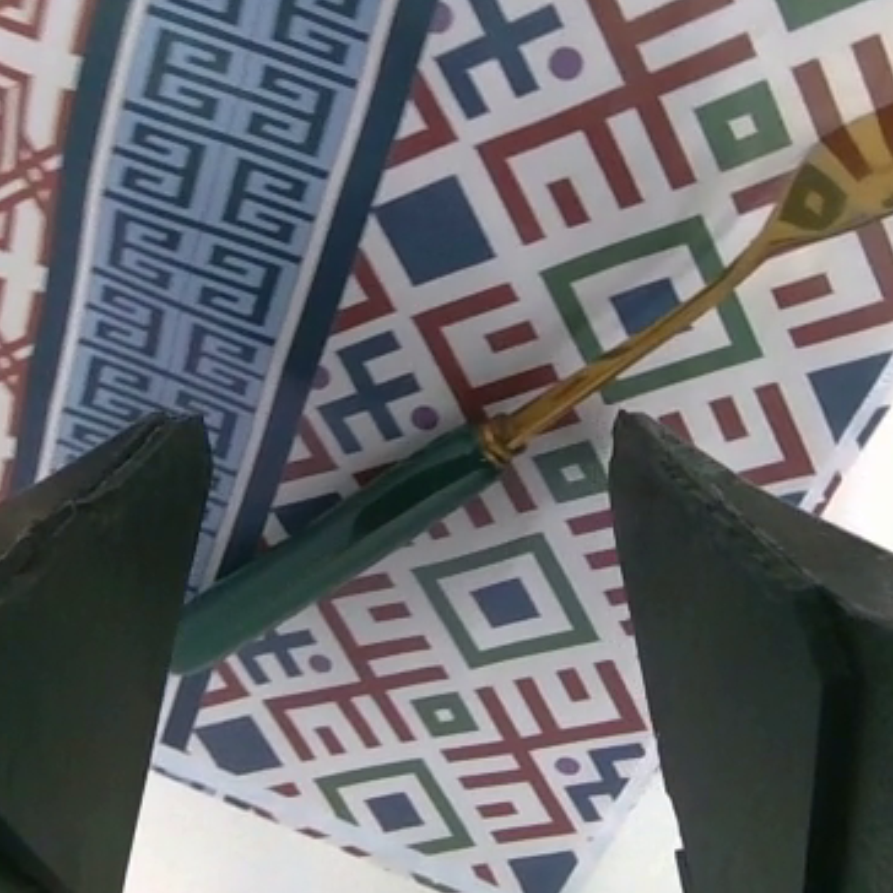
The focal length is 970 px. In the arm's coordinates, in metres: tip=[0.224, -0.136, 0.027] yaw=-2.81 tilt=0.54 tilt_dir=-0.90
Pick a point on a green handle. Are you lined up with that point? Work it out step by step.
Green handle: at (376, 521)
Going straight down, the gripper lands at: (417, 399)
Offset right in the image ≈ -0.006 m
Offset up in the image ≈ -0.020 m
Image right, in the arm's axes = (cos(yaw), sin(yaw)) = (cos(-2.81), sin(-2.81)) = (-0.946, -0.326)
Image up, in the arm's axes = (-sin(yaw), cos(yaw)) = (0.326, -0.946)
Move = offset right × image right + offset up × image up = -0.006 × (-0.946, -0.326) + (-0.020) × (0.326, -0.946) = (-0.001, 0.021) m
Target = tip + move = (0.224, -0.136) + (-0.001, 0.021) = (0.223, -0.115) m
Length of the move = √((-0.001)² + 0.021²) = 0.021 m
Lined up (within 0.02 m)? 0.021 ≥ 0.02, so no
